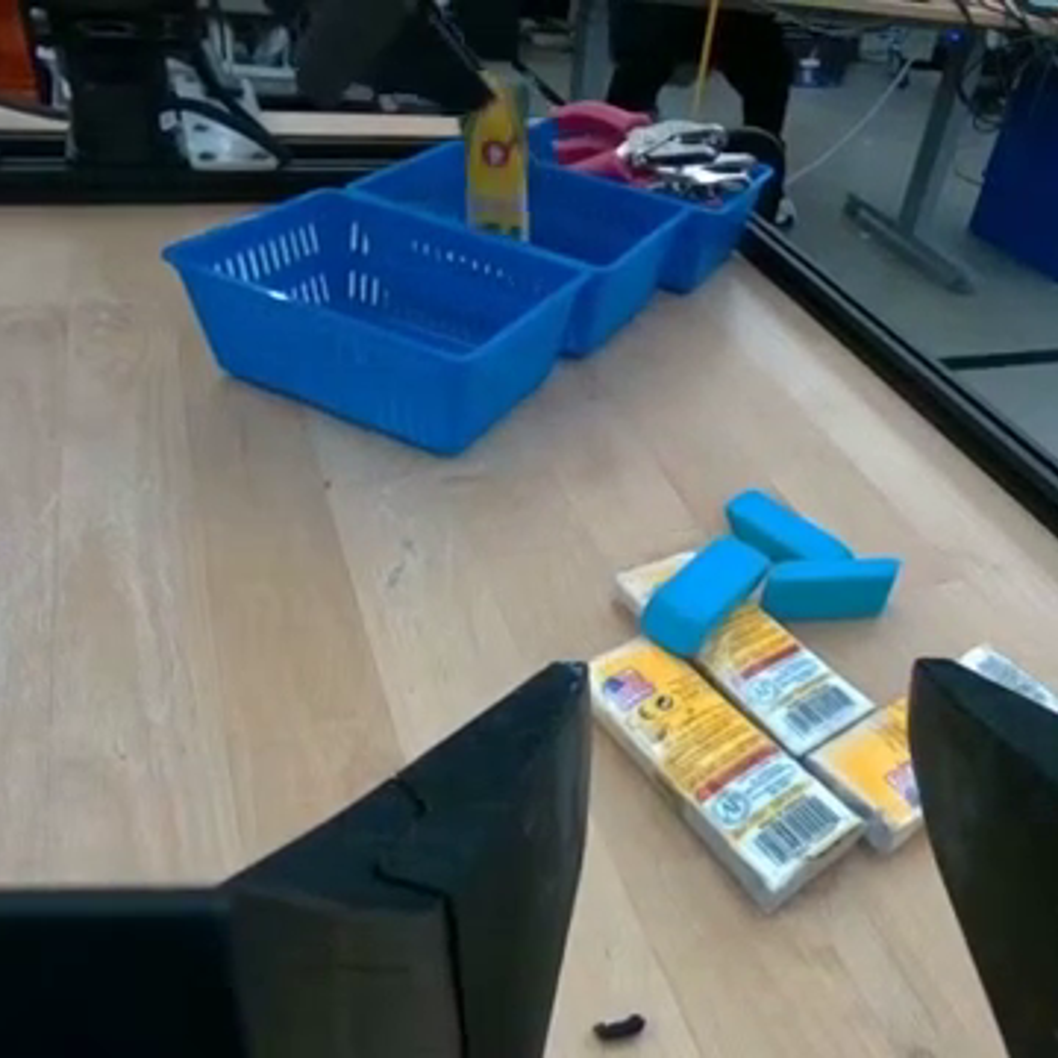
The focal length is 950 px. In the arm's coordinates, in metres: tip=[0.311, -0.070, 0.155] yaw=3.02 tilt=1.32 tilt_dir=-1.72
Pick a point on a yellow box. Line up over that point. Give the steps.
Yellow box: pixel (765, 818)
Spot straight below the gripper: below the image
Error right in the image ~ 0.036 m
Error up in the image ~ 0.094 m
Image right, in the arm's axes = (cos(yaw), sin(yaw)) = (cos(3.02), sin(3.02)) = (-0.993, 0.121)
Image up, in the arm's axes = (-sin(yaw), cos(yaw)) = (-0.121, -0.993)
Move = error right * image right + error up * image up = 0.036 * (-0.993, 0.121) + 0.094 * (-0.121, -0.993) = (-0.047, -0.089) m
New position = tip + move = (0.311, -0.070) + (-0.047, -0.089) = (0.264, -0.159) m
Length of the move = sqrt((-0.047)**2 + (-0.089)**2) = 0.101 m
Lined up already (within 0.02 m)? 0.101 >= 0.02, so no
